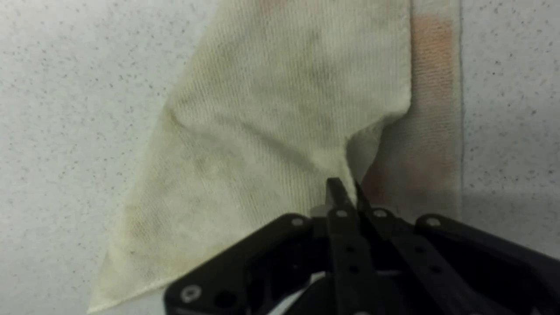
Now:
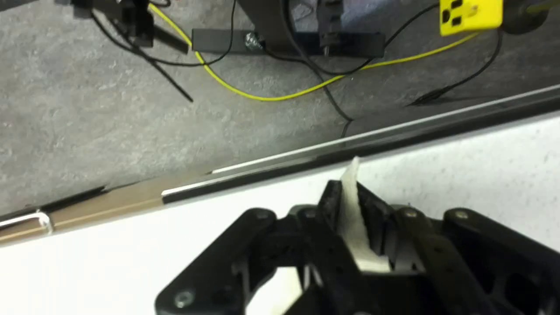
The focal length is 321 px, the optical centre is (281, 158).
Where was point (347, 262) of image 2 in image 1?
on the gripper
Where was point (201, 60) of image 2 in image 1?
out of view
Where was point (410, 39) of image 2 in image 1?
out of view
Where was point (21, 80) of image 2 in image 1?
out of view
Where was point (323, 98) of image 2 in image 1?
out of view
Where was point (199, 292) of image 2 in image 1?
on the gripper
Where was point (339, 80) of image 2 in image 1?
out of view
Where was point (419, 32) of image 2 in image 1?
out of view
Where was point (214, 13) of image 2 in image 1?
out of view
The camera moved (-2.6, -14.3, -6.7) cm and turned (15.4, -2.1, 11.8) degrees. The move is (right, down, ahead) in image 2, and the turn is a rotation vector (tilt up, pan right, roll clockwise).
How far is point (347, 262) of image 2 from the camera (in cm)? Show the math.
Match in image 1: it moves with the camera, so can't triangulate
Depth ≈ 9.2 cm
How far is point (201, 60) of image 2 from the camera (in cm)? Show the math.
Match in image 1: out of view, so can't triangulate
Depth ≈ 116.9 cm
